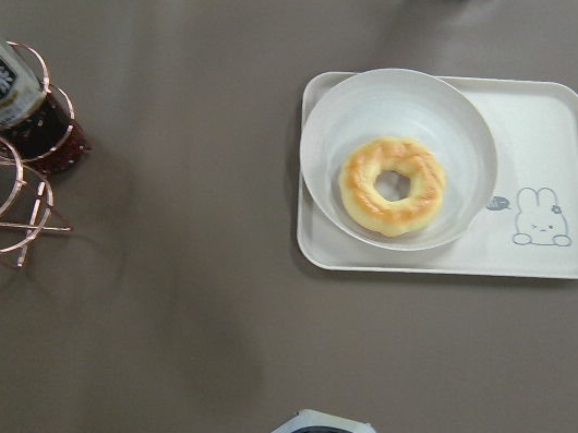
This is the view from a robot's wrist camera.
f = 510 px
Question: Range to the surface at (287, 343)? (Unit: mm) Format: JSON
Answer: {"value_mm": 469}

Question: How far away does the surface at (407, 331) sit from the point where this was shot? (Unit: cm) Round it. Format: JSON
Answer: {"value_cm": 48}

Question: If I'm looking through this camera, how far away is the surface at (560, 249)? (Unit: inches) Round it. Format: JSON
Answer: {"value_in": 20}

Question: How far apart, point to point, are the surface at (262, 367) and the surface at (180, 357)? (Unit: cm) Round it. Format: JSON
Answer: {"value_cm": 8}

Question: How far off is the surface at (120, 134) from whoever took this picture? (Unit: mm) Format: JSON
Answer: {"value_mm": 537}

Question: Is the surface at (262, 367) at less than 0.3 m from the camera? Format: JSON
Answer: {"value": false}

